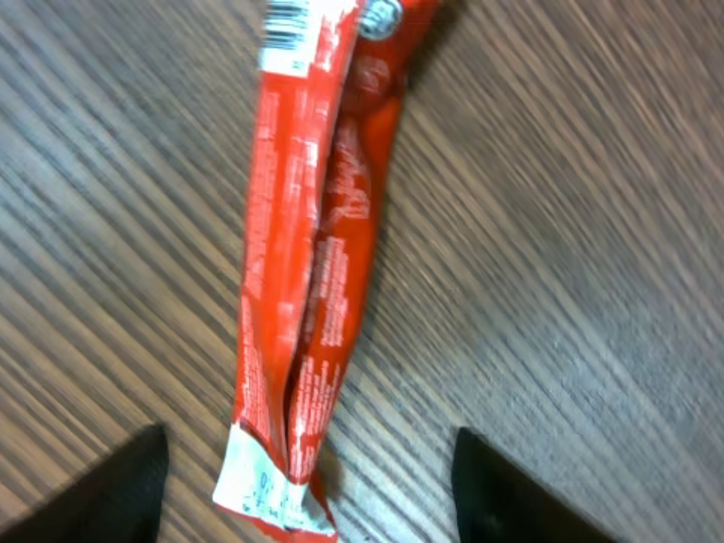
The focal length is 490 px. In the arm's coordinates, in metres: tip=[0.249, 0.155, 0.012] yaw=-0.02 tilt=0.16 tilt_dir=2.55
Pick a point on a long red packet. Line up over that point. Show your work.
Long red packet: at (315, 196)
Where the gripper would land: (314, 418)
Offset right in the picture: about 0.000 m
Offset up in the picture: about 0.048 m
Picture right, in the arm's axes = (cos(yaw), sin(yaw)) = (cos(-0.02), sin(-0.02)) = (1.000, -0.020)
Picture up, in the arm's axes = (-sin(yaw), cos(yaw)) = (0.020, 1.000)
Move = offset right * picture right + offset up * picture up = 0.000 * (1.000, -0.020) + 0.048 * (0.020, 1.000) = (0.001, 0.048) m
Target = tip + move = (0.249, 0.155) + (0.001, 0.048) = (0.250, 0.203) m
Length of the move = sqrt(0.001^2 + 0.048^2) = 0.048 m
Already lined up (within 0.02 m)? 0.048 >= 0.02, so no
